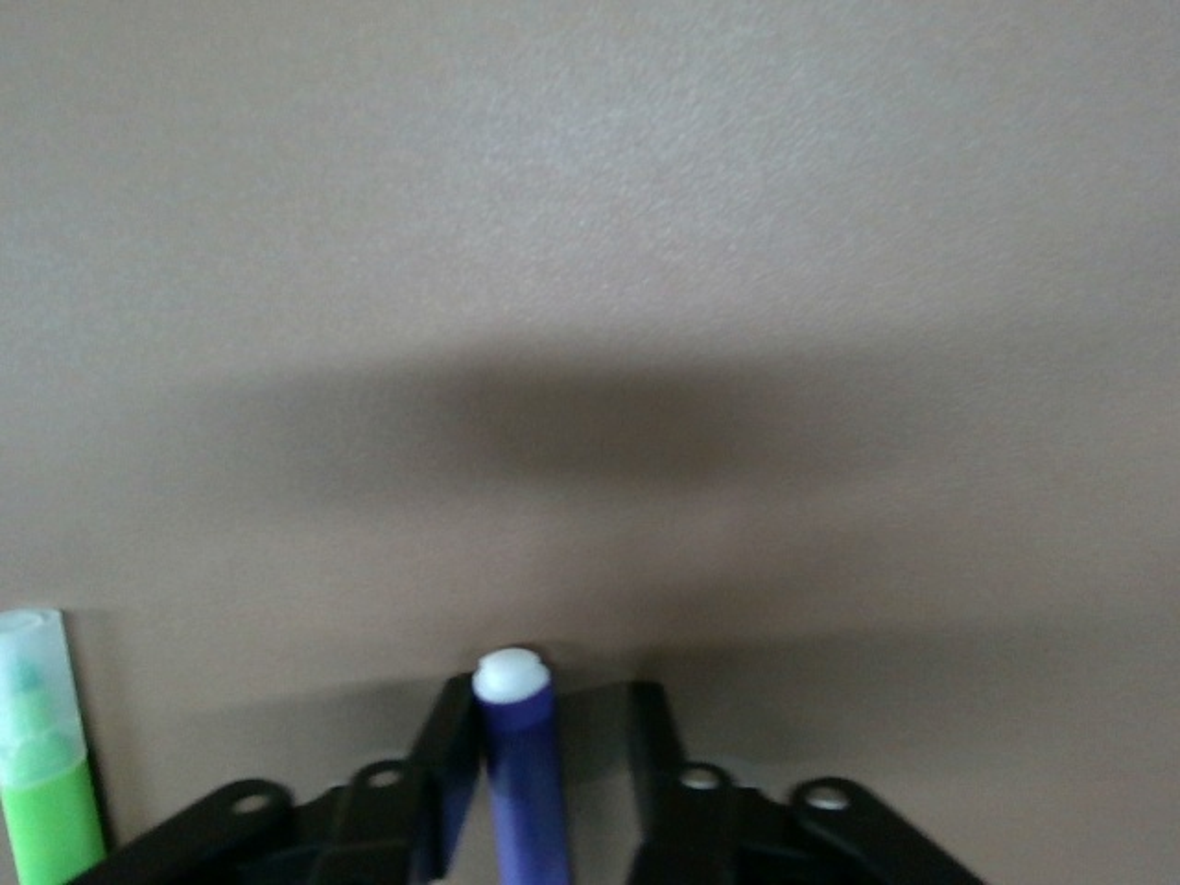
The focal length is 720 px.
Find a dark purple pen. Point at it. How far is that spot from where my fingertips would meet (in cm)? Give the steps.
Where the fingertips would meet: at (550, 720), depth ≈ 16.4 cm
Dark purple pen: at (522, 756), depth ≈ 14.1 cm
Ahead = object depth - fingertip depth = 14.1 - 16.4 = -2.3 cm
Right of the fingertips ≈ -0.4 cm
Down from the fingertips ≈ -0.2 cm
Straight-line distance = √(ahead² + right² + down²) = √((-2.3)² + (-0.4)² + (-0.2)²) = 2.3 cm
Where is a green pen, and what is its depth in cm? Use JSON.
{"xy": [41, 756], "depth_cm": 15.8}
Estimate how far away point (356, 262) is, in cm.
13.8
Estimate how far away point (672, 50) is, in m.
0.127
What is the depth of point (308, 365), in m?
0.142
